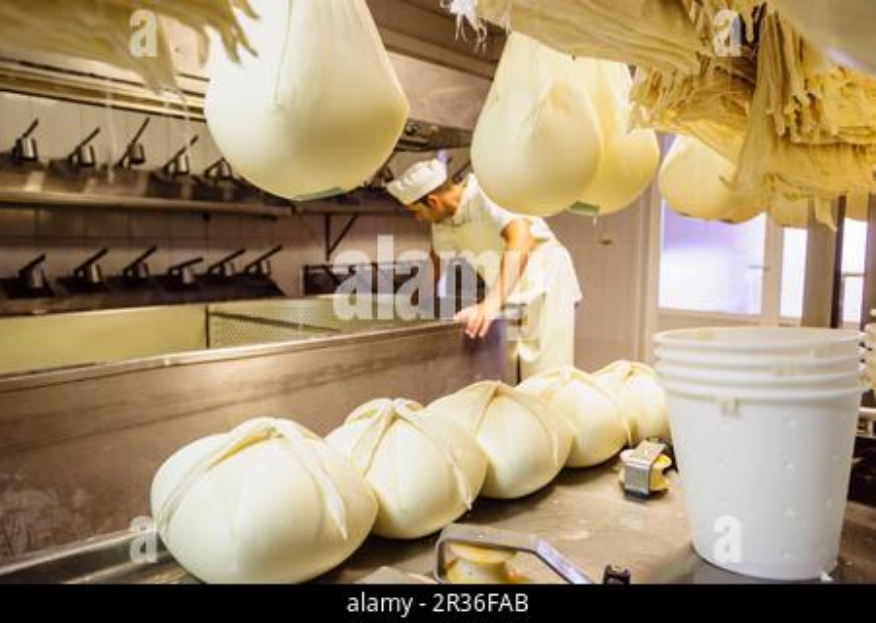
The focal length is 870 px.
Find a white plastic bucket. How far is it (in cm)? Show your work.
Pixel: (762, 378)
Edges: (658, 374), (865, 380)
Span in the image = sqrt((865 - 658)**2 + (380 - 374)**2) = 207 px
Physical span ~ 26.9 cm
Distance from the camera = focal length * physical span / span in the image = 870 * 26.9 / 207 = 113.1 cm
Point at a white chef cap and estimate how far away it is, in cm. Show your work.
Pixel: (419, 182)
Edges: (394, 195), (446, 166)
Span in the image = sqrt((446 - 394)**2 + (195 - 166)**2) = 60 px
Physical span ~ 21.7 cm
Distance from the camera = focal length * physical span / span in the image = 870 * 21.7 / 60 = 314.6 cm
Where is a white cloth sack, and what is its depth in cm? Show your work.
Pixel: (261, 505)
Edges: (152, 505), (376, 505)
Span in the image = 376 - 152 = 224 px
Physical span ~ 28.8 cm
Distance from the camera = focal length * physical span / span in the image = 870 * 28.8 / 224 = 111.9 cm
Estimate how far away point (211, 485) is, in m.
1.127
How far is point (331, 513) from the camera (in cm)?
112.9
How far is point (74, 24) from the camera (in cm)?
77.9
